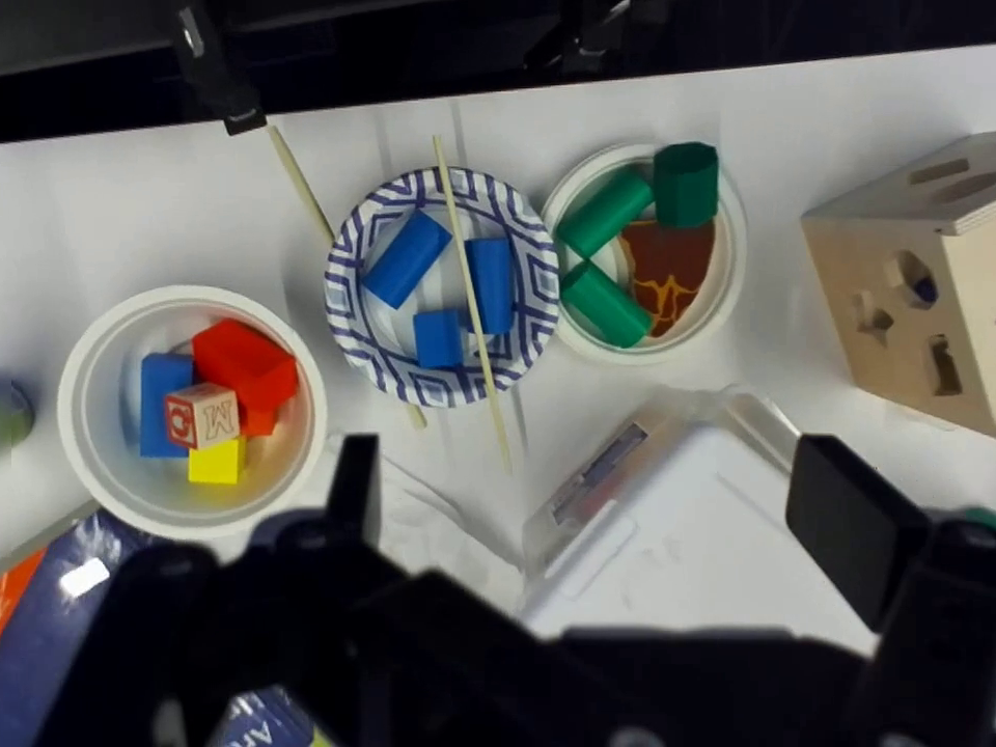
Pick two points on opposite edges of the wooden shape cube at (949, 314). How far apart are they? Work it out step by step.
Actual size ≈ 19.7 cm
Edge pixels: (949, 144), (949, 422)
Size in the image = 422 - 144 = 278 px
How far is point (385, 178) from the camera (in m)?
0.500
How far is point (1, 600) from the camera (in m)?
0.458
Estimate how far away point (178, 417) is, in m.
0.442
